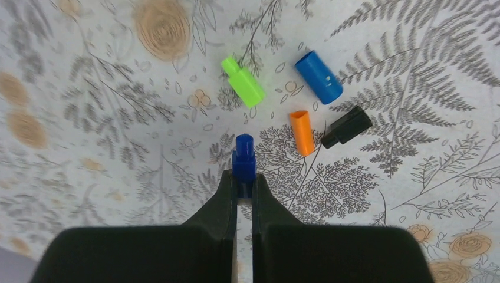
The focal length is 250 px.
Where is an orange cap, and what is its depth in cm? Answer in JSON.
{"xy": [299, 117], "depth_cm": 17.6}
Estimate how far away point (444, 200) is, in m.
0.19
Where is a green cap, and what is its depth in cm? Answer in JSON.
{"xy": [249, 91], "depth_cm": 16.4}
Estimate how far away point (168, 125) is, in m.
0.20
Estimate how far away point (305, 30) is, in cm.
15.0
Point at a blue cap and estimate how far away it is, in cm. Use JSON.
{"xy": [320, 79], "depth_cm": 14.9}
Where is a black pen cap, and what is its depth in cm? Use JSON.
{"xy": [353, 123], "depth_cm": 16.1}
